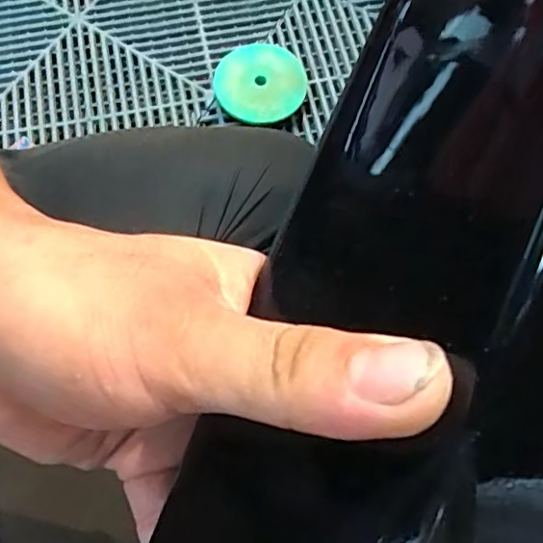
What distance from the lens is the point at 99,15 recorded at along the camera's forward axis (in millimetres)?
634

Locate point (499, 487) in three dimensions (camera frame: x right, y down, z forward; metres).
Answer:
(0.040, 0.038, 0.108)

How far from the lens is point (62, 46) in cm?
61.8

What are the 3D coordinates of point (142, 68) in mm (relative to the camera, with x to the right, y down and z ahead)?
(-147, -231, 614)

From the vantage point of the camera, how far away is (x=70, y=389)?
0.121 meters

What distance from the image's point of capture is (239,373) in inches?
4.69

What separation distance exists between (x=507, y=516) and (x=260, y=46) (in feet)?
1.957

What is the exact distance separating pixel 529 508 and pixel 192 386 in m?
0.066

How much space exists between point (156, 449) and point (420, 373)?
0.327 ft

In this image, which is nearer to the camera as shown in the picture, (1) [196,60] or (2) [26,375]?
(2) [26,375]

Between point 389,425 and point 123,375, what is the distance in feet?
0.180

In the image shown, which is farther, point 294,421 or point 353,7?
point 353,7

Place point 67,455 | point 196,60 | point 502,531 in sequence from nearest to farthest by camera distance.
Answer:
point 502,531 < point 67,455 < point 196,60

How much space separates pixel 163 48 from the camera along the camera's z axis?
619 mm

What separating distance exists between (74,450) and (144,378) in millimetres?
61

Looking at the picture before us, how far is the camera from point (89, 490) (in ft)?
1.179

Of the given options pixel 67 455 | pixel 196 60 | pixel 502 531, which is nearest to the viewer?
pixel 502 531

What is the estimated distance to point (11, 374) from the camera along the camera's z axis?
12.6 centimetres

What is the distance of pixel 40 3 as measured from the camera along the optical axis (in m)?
0.632

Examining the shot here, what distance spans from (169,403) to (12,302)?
0.041 meters

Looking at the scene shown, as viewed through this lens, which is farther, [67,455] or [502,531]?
[67,455]

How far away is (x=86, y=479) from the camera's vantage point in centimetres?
36.1

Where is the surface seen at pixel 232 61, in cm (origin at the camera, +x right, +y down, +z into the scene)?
(-4.5, -23.7, 61.3)
